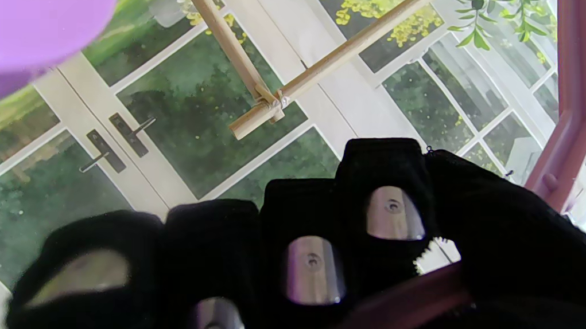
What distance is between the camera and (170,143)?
1.584 feet

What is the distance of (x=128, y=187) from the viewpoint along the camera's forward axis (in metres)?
0.48

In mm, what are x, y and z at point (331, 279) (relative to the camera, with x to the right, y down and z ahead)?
(9, 28, 76)

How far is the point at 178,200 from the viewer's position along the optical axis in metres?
0.49

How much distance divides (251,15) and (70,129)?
321 millimetres

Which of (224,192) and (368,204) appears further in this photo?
(224,192)

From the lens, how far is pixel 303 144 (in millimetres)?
497

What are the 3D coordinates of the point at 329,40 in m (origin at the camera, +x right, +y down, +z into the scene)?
(0.061, -0.205, 0.508)

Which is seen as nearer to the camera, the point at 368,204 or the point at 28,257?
the point at 368,204

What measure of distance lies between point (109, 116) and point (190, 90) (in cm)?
12.4

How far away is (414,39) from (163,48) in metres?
0.41

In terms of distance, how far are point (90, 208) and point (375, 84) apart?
0.49m

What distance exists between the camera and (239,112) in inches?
19.08

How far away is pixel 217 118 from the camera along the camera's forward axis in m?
0.48

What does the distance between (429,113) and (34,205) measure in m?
0.63

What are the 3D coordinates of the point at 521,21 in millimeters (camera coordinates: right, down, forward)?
(431, -270, 563)

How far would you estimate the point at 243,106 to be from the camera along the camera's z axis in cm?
48.4

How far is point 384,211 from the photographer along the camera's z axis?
0.08 meters

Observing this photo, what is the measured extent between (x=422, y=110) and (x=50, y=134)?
0.58 m

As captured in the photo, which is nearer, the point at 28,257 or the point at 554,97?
the point at 28,257

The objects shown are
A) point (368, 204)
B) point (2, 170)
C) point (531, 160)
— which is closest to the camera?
point (368, 204)

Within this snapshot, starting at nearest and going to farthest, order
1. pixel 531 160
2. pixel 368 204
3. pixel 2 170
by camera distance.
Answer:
pixel 368 204 < pixel 2 170 < pixel 531 160

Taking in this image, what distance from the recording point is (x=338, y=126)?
50.7 centimetres
